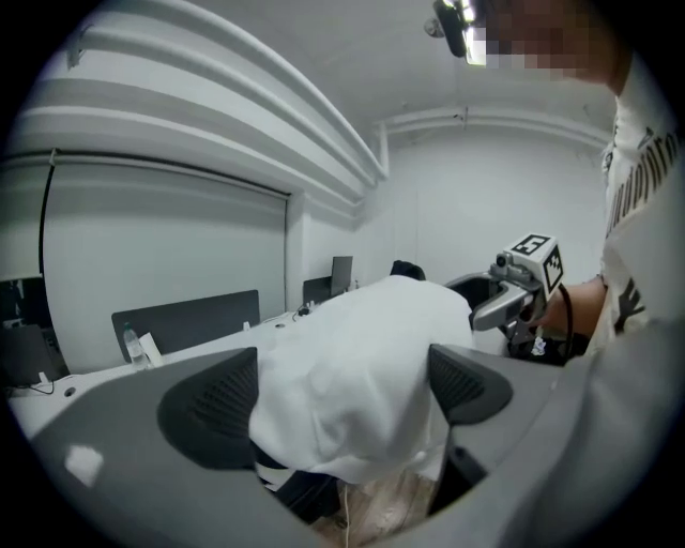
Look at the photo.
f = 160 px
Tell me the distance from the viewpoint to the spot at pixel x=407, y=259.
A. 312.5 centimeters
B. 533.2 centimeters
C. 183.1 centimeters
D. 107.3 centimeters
C
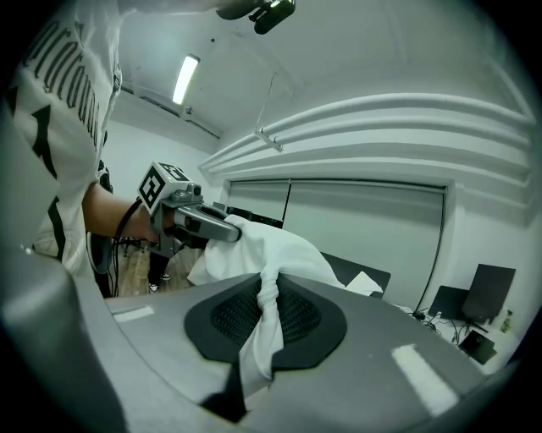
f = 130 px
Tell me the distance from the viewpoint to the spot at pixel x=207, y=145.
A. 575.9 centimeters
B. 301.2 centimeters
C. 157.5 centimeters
B
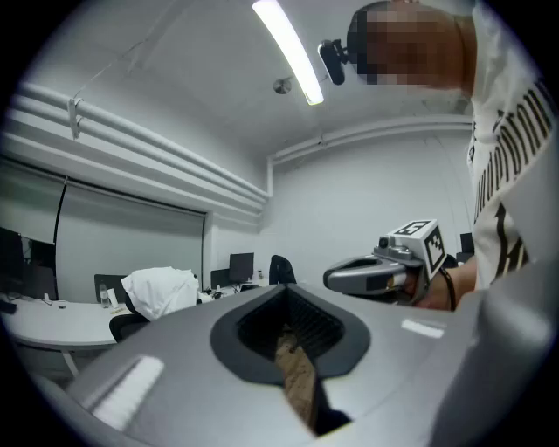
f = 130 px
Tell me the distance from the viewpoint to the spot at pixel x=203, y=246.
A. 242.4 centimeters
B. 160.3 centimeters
B
